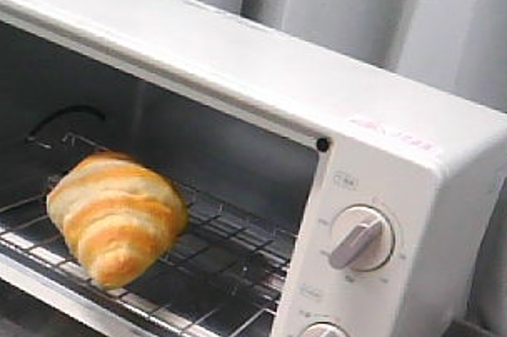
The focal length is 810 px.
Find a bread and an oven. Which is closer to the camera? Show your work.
Bread: pixel (119, 214), depth ≈ 49.7 cm
Oven: pixel (337, 181), depth ≈ 43.8 cm
Comparison: 43.8 < 49.7
Closer: oven
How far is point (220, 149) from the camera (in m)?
0.674
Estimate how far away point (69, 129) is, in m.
0.654
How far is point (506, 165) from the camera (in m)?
0.567
